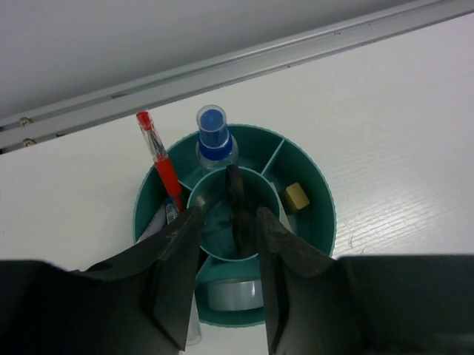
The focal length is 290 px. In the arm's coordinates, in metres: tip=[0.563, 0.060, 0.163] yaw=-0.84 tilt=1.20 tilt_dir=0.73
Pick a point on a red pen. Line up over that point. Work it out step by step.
Red pen: pixel (161, 160)
Spot straight below the gripper: (231, 227)
Gap right in the picture ≈ -0.047 m
Gap up in the picture ≈ 0.043 m
Picture right, in the arm's axes = (cos(yaw), sin(yaw)) = (cos(-0.84), sin(-0.84)) = (0.667, -0.745)
Picture up, in the arm's axes = (-sin(yaw), cos(yaw)) = (0.745, 0.667)
Move = gap right × picture right + gap up × picture up = -0.047 × (0.667, -0.745) + 0.043 × (0.745, 0.667) = (0.001, 0.064) m
Target = tip + move = (0.563, 0.060) + (0.001, 0.064) = (0.564, 0.124) m
Length of the move = √(0.001² + 0.064²) = 0.064 m
Lined up before the move (within 0.02 m)? 0.064 ≥ 0.02, so no
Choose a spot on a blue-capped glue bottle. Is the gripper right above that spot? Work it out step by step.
Blue-capped glue bottle: pixel (216, 146)
Spot straight below the gripper: (231, 227)
Gap right in the picture ≈ -0.008 m
Gap up in the picture ≈ 0.045 m
Picture right, in the arm's axes = (cos(yaw), sin(yaw)) = (cos(-0.84), sin(-0.84)) = (0.667, -0.745)
Picture up, in the arm's axes = (-sin(yaw), cos(yaw)) = (0.745, 0.667)
Move = gap right × picture right + gap up × picture up = -0.008 × (0.667, -0.745) + 0.045 × (0.745, 0.667) = (0.028, 0.036) m
Target = tip + move = (0.563, 0.060) + (0.028, 0.036) = (0.591, 0.096) m
Length of the move = √(0.028² + 0.036²) = 0.046 m
Lined up (within 0.02 m)? 0.046 ≥ 0.02, so no
